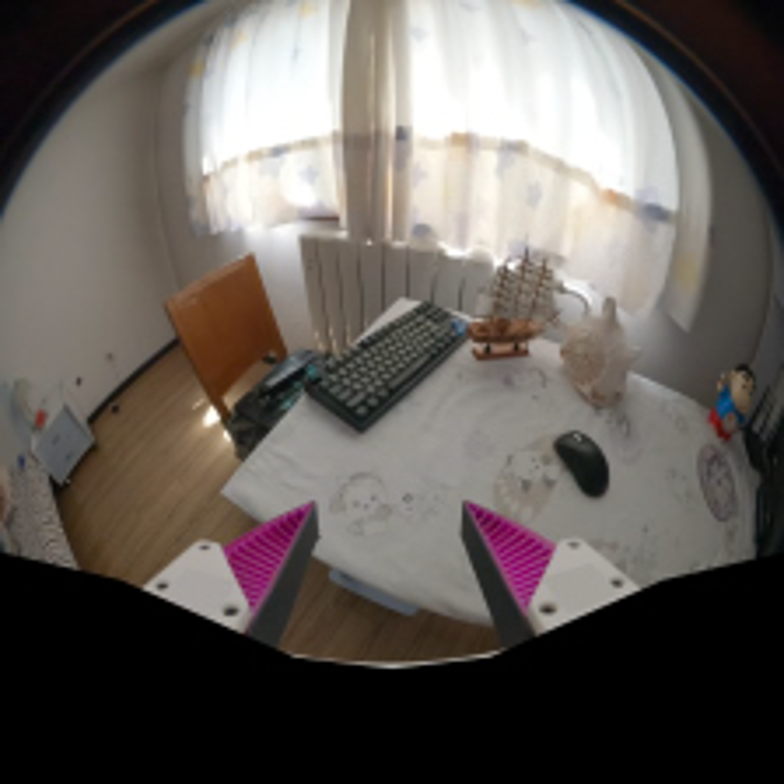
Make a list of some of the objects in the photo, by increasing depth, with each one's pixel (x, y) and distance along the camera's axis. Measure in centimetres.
- black computer mouse: [586, 463], 38.6 cm
- black keyboard: [383, 365], 52.6 cm
- wooden model ship: [516, 306], 52.9 cm
- wooden chair: [225, 323], 80.2 cm
- white radiator: [351, 285], 101.5 cm

